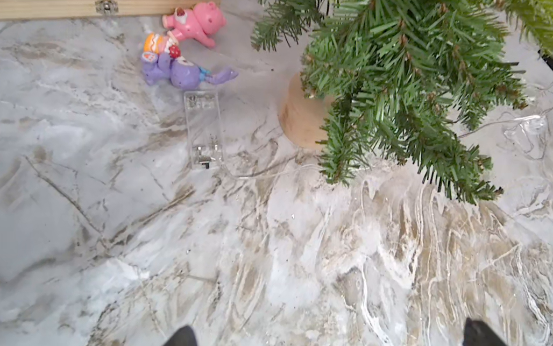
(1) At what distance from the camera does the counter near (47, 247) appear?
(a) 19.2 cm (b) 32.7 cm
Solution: b
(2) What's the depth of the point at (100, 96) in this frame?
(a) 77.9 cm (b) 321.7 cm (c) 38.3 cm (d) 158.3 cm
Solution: c
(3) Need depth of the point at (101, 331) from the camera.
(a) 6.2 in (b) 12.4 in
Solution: b
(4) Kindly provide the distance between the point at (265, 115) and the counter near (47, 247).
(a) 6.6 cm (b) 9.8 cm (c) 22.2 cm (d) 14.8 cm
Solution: c
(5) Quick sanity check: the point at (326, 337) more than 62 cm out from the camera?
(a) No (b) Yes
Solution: a
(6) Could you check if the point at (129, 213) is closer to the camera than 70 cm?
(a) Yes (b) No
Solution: a
